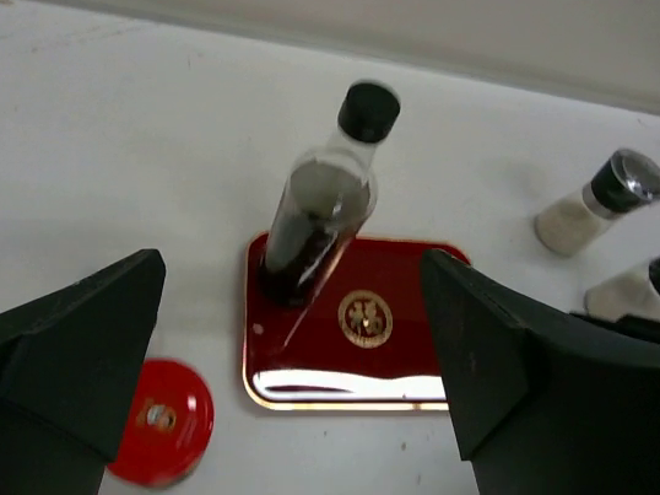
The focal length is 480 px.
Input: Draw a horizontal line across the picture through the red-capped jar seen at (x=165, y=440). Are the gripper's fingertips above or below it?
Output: above
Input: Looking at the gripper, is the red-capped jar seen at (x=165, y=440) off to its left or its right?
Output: left
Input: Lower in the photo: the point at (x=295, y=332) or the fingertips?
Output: the point at (x=295, y=332)
